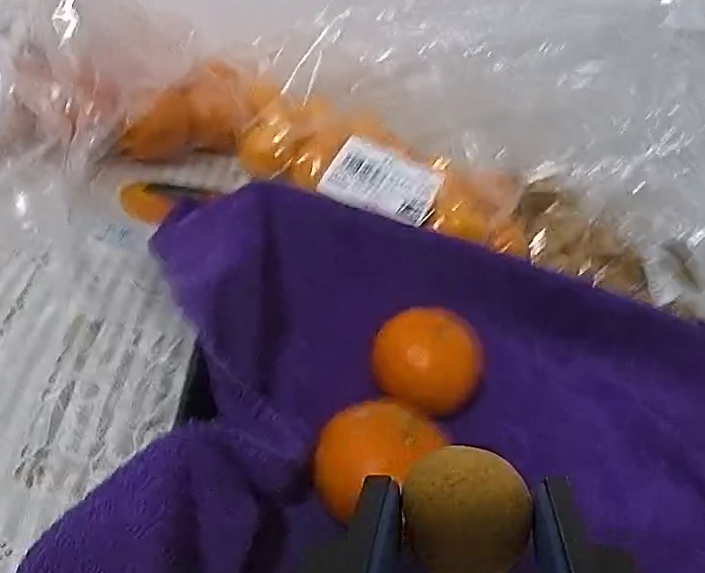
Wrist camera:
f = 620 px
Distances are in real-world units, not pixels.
How far apart, point to point, are the spot at column 428, row 345 and the spot at column 41, row 36?
21 cm
How far off is the spot at column 70, row 68 from the spot at column 177, row 363?
14 cm
Give the depth of the spot at column 170, row 151 relative to the camera.
32 cm
Tell me if the spot at column 492, row 254 is beyond 60 cm from the camera. (yes/no)
No
Give me the difference in range between the spot at column 123, row 48 and the spot at column 428, row 345, the first being farther.
6 cm
Depth estimate for the spot at column 177, row 363, please.
21 cm
Looking at this photo, what's the depth of the spot at column 70, row 68?
24 cm
From the camera, how far is the spot at column 41, row 36?
23 cm
